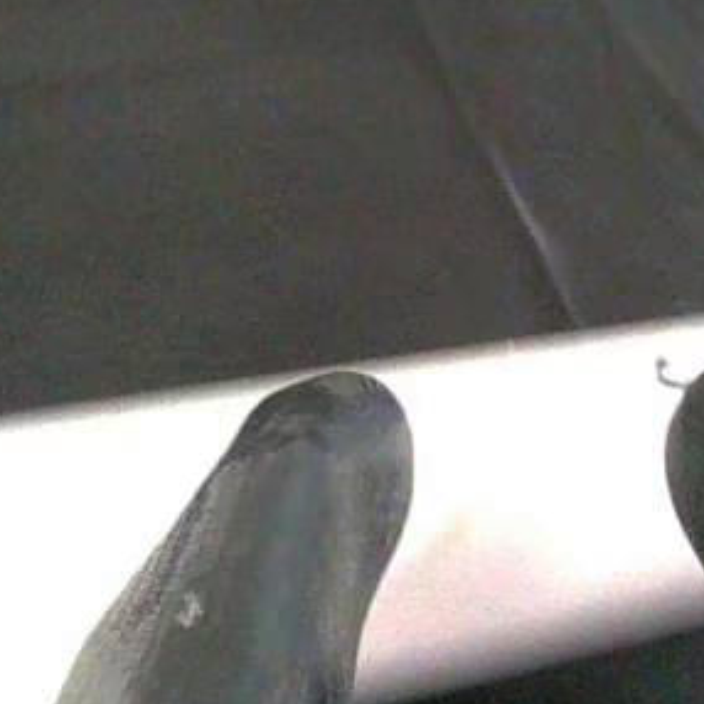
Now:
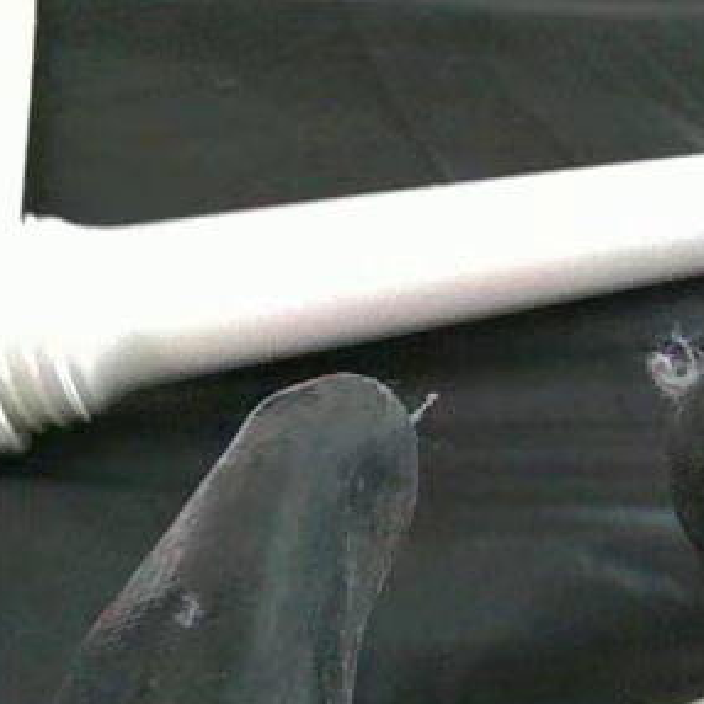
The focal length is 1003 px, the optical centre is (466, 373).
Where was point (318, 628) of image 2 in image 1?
on the gripper
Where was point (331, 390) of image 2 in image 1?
on the gripper
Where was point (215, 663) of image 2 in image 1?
on the gripper
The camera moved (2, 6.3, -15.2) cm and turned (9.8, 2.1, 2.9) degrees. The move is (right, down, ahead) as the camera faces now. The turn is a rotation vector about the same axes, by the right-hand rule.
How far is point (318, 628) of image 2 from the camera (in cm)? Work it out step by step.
Match in image 1: it moves with the camera, so can't triangulate
Depth by eye ≈ 6.6 cm
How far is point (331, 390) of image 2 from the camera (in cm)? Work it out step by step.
Match in image 1: it moves with the camera, so can't triangulate
Depth by eye ≈ 9.3 cm
